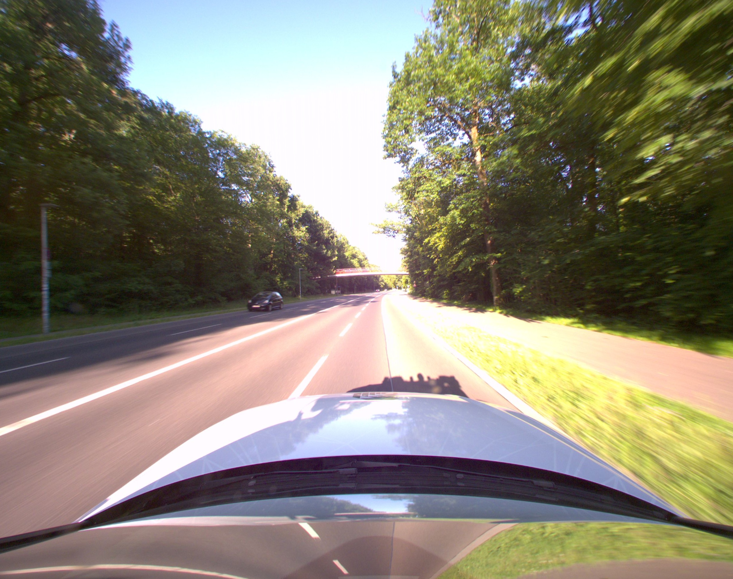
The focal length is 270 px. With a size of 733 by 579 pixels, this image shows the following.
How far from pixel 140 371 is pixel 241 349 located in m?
2.15

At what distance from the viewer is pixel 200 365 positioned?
5.62 meters

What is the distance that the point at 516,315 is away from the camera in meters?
13.6

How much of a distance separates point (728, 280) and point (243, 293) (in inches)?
1498

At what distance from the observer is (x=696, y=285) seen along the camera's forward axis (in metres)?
7.23

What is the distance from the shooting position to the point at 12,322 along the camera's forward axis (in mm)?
11834

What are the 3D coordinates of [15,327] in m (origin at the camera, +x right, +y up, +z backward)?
(-15.14, -1.67, -11.67)

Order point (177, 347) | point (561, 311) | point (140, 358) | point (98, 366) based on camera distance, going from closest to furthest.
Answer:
point (98, 366) → point (140, 358) → point (177, 347) → point (561, 311)

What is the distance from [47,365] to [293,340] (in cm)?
500

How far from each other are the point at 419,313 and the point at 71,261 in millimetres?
22648

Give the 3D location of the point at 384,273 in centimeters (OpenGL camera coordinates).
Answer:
(342, 374, -7288)

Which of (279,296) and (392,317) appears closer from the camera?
(392,317)

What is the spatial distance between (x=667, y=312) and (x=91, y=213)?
75.3 ft

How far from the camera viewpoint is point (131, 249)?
99.8 feet

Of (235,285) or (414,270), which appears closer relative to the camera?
(235,285)

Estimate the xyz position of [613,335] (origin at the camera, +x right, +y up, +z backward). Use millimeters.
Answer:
(6888, -1333, -7819)

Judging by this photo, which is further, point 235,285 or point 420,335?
point 235,285

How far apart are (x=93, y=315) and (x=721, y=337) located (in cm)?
2507

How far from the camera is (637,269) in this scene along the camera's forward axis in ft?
31.6

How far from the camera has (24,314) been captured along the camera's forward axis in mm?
12510

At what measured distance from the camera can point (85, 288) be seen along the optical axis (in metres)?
16.0

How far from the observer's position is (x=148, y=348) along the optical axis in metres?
7.23

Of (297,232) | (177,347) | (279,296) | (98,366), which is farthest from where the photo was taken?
(297,232)
